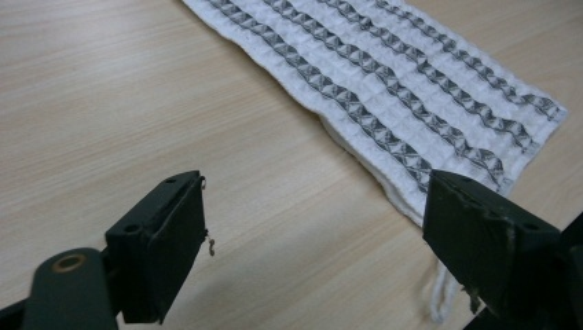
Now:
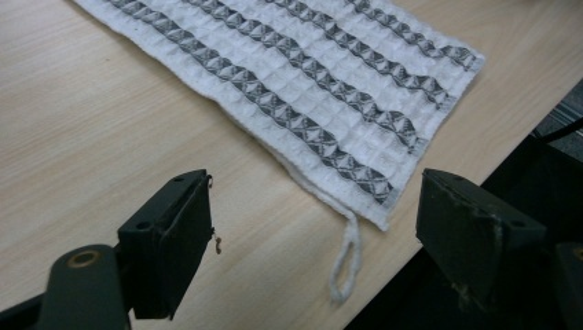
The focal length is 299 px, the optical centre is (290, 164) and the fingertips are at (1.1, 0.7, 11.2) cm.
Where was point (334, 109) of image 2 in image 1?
[430, 139]
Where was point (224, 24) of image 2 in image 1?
[324, 44]
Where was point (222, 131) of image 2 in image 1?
[321, 145]
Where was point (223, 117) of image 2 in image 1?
[322, 131]
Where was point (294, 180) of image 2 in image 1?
[390, 201]
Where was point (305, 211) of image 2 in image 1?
[399, 232]
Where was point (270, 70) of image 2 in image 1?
[370, 94]
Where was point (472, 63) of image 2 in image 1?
[555, 114]
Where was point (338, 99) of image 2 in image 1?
[433, 131]
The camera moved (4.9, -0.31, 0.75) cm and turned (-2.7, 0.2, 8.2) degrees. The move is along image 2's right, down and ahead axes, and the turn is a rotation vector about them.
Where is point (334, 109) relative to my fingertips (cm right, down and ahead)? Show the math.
Match in image 1: (430, 139)
Lens distortion: small
Without the rotation = (430, 139) rotated by (2.7, -0.2, -8.2) degrees = (424, 105)
Disparity in x = 424 - 334 = 90 px
Pixels from centre = 424 - 290 = 134 px
Depth = (focal length * move right - pixels from centre * move ahead) / disparity = (299 * 4.9 - 134 * 0.75) / 90 = (1465.1 - 100.5) / 90 = 1364.6 / 90 = 15.2 cm
Right of the camera = (x - centre x) * depth / focal length = (334 - 290) * 15.2 / 299 = 2.2 cm
Down from the camera = (y - centre y) * depth / focal length = (109 - 164) * 15.2 / 299 = -2.8 cm
From the fingertips = (right, down, depth) - fingertips = (2.2, -2.8, 15.2) - (1.1, 0.7, 11.2) = (1.1, -3.5, 4.0) cm
Between the fingers? no
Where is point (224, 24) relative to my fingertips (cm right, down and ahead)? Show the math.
Match in image 1: (324, 44)
Lens distortion: small
Without the rotation = (324, 44) rotated by (2.7, -0.2, -8.2) degrees = (305, 24)
Disparity in x = 305 - 224 = 81 px
Pixels from centre = 305 - 290 = 15 px
Depth = (focal length * move right - pixels from centre * move ahead) / disparity = (299 * 4.9 - 15 * 0.75) / 81 = (1465.1 - 11.25) / 81 = 1453.85 / 81 = 17.9 cm
Right of the camera = (x - centre x) * depth / focal length = (224 - 290) * 17.9 / 299 = -4.0 cm
Down from the camera = (y - centre y) * depth / focal length = (24 - 164) * 17.9 / 299 = -8.4 cm
From the fingertips = (right, down, depth) - fingertips = (-4.0, -8.4, 17.9) - (1.1, 0.7, 11.2) = (-5.1, -9.1, 6.7) cm
Between the fingers? no
